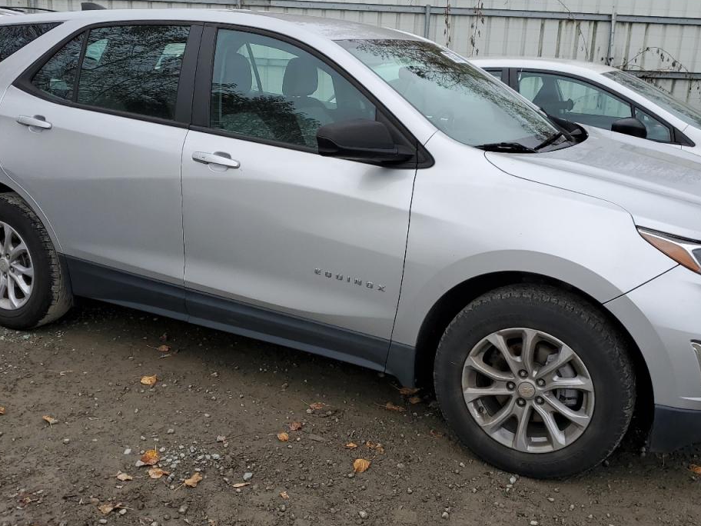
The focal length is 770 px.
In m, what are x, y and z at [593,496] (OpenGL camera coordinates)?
(0.97, -0.93, -3.07)

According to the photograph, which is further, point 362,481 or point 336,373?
point 336,373

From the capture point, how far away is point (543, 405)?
3032 millimetres

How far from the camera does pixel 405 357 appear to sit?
330 centimetres

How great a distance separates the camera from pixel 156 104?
3795mm

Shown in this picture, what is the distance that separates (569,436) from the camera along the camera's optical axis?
3021mm

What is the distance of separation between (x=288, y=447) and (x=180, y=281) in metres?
0.99

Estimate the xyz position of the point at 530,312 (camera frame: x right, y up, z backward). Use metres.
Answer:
(0.69, -0.19, -2.93)

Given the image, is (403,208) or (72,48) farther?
(72,48)

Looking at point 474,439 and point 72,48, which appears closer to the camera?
point 474,439

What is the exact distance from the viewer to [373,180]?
3.23 meters

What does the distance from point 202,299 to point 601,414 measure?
6.27 feet

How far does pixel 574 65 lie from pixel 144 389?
4151mm

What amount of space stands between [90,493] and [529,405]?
68.8 inches

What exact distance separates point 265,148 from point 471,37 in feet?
30.5

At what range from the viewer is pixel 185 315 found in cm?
387

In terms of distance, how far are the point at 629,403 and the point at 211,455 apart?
1.71 m

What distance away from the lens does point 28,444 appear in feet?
11.0

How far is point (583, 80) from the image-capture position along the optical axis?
233 inches

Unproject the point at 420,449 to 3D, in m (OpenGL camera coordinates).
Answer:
(0.31, -0.82, -3.39)

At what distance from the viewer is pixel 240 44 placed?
3.69 m
